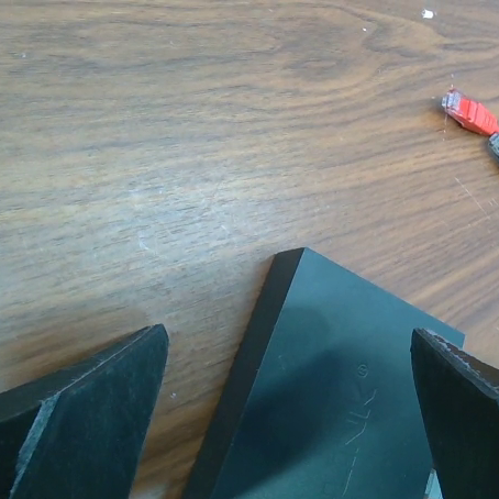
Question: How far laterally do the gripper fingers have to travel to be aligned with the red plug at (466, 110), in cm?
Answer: right by 9.8 centimetres

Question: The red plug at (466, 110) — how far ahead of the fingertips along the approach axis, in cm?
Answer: approx. 14.9 centimetres

